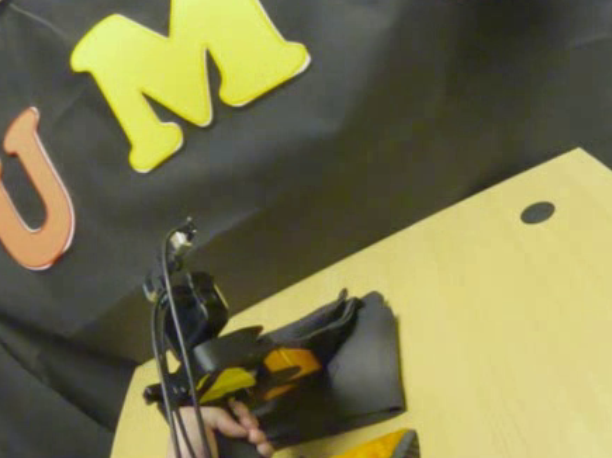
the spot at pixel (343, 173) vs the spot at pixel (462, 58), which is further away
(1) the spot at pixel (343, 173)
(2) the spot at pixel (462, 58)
(1)
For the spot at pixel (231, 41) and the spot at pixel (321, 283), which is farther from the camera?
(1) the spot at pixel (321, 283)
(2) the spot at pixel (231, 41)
(1)
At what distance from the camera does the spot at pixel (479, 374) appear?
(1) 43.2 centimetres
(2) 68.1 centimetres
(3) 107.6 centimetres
(1)
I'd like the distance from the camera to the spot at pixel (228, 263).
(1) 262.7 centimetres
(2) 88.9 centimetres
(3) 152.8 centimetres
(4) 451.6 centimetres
(2)
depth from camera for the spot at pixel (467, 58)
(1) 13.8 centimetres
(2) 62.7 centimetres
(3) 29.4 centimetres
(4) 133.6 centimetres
(2)
